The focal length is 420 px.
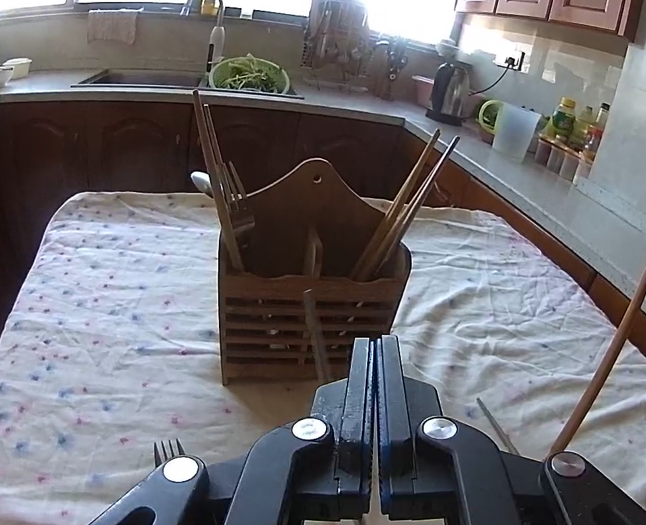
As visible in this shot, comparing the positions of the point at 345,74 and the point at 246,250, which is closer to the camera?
the point at 246,250

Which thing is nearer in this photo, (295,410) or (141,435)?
(141,435)

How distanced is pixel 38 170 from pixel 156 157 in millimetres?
441

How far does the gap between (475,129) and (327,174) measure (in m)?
1.33

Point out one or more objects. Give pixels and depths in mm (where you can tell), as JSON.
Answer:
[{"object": "sink", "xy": [141, 78]}, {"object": "fork", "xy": [237, 197], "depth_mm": 318}, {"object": "utensil holder", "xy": [313, 298], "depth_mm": 315}, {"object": "cloth-covered table", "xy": [121, 312], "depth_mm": 399}]

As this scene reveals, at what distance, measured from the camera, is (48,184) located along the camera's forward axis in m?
1.18

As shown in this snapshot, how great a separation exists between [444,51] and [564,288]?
167.2 cm

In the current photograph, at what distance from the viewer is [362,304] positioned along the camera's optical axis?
33.1 centimetres

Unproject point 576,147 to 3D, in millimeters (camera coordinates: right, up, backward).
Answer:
(806, 365, -1119)

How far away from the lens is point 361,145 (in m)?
1.38

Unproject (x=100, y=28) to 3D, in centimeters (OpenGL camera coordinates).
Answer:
(-97.8, 95.7, -137.2)

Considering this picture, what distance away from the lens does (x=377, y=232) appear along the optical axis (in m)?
0.36

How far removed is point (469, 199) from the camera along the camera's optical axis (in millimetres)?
1010

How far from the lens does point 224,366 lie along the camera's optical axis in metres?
0.34

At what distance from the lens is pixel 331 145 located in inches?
53.65

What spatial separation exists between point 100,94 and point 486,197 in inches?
45.60

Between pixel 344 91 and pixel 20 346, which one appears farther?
pixel 344 91

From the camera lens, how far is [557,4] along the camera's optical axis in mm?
927
